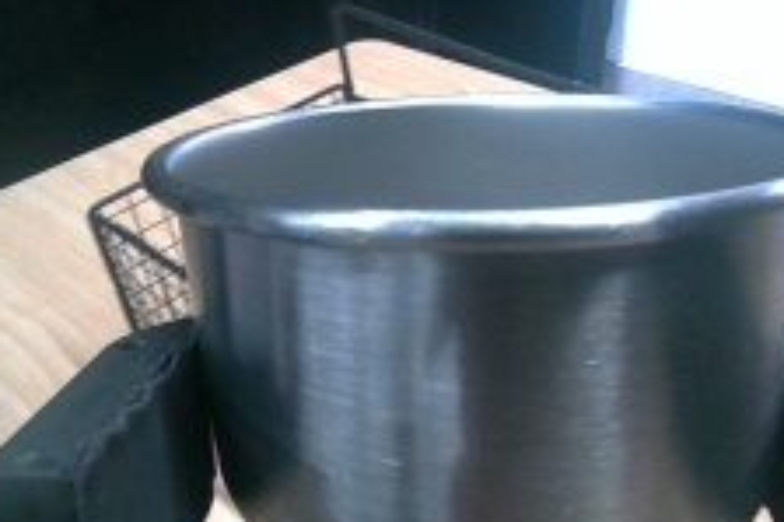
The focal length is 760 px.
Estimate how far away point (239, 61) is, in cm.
137.3
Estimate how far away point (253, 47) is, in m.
1.379
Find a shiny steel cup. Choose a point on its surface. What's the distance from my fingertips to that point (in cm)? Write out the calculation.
Where the fingertips would meet: pixel (482, 366), depth ≈ 11.2 cm
Shiny steel cup: pixel (498, 275), depth ≈ 5.6 cm
Forward = object depth - fingertip depth = 5.6 - 11.2 = -5.6 cm
Right of the fingertips ≈ -0.3 cm
Down from the fingertips ≈ -1.0 cm
Distance = √(forward² + right² + down²) = √((-5.6)² + (-0.3)² + (-1.0)²) = 5.7 cm
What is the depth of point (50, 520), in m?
0.062
